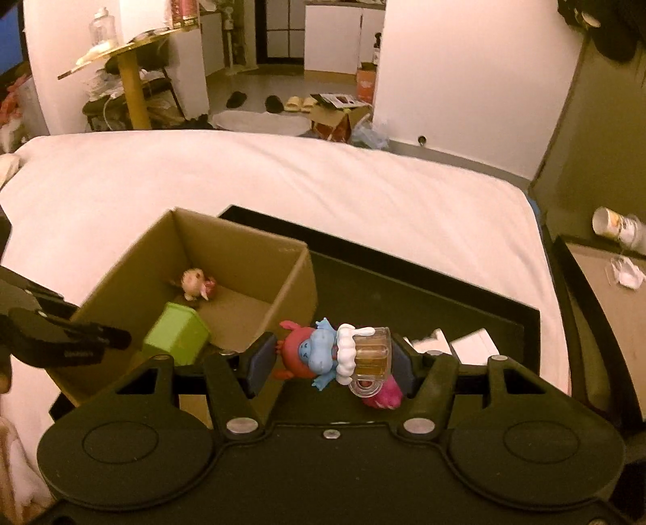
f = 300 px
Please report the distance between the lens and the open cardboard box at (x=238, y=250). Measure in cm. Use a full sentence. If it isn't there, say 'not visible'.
The open cardboard box at (x=238, y=250) sits 27.8cm from the camera.
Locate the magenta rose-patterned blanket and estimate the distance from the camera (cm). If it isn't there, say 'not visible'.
not visible
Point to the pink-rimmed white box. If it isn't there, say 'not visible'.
not visible
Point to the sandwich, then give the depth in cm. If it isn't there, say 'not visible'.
not visible
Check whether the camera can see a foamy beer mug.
yes
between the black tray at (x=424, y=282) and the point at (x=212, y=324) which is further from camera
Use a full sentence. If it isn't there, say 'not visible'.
Comparing the point at (x=212, y=324) and the black tray at (x=424, y=282), the more distant object is the black tray at (x=424, y=282).
